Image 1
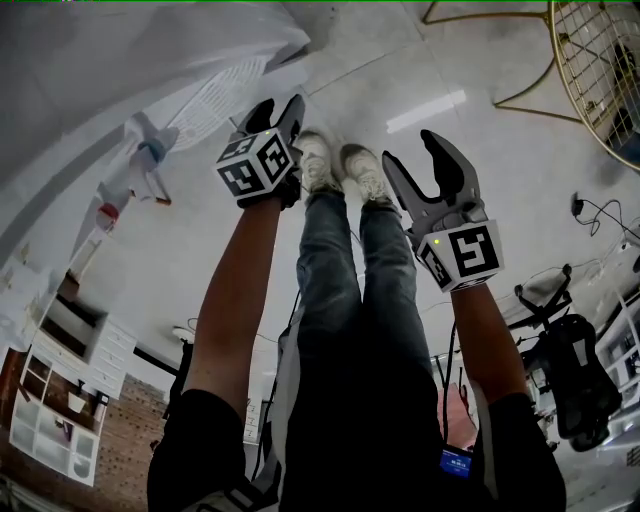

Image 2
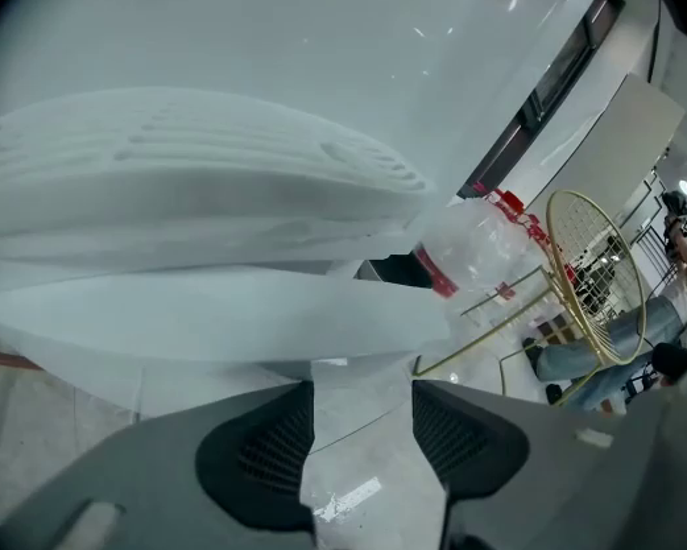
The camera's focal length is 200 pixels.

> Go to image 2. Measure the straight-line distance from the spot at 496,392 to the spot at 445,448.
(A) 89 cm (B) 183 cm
(A)
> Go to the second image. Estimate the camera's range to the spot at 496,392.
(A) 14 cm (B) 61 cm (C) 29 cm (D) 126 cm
(B)
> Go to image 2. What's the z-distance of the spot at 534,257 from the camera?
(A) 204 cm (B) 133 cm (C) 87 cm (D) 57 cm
(D)
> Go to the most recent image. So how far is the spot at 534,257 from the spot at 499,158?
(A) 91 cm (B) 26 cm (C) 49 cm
(A)
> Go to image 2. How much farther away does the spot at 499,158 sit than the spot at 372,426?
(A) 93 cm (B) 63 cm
(B)
